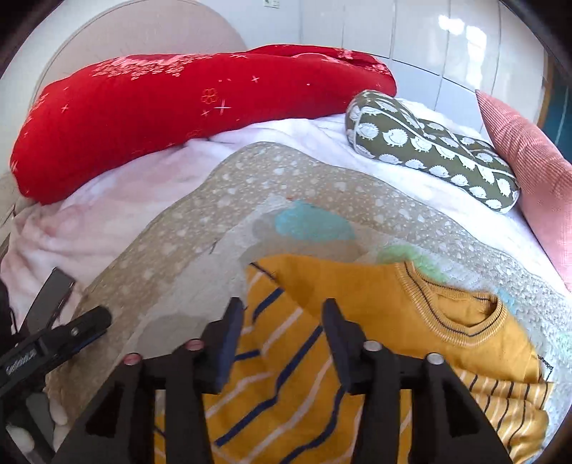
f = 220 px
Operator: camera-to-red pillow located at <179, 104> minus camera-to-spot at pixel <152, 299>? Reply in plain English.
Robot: My estimate is 12.3 centimeters.
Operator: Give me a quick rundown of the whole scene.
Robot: A mustard top with dark and light stripes lies on a grey patterned cover, with black gripper parts in front of it. Behind it are a long red pillow, a green pillow with a pale animal-like print and a pink one at the right edge. White and pale pink fabric shows between the cover and the pillows.
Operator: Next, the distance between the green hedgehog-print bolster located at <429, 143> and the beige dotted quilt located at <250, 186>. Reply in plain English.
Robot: Around 31.7 centimeters.
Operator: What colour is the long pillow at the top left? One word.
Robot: Red
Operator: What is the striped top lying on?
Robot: It's lying on the grey patterned cover.
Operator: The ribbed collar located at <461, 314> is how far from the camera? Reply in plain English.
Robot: The depth is 16.0 centimeters.
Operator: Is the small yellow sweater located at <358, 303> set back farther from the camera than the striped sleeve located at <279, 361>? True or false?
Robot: true
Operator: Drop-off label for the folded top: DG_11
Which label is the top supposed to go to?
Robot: The top should go to DG_11.
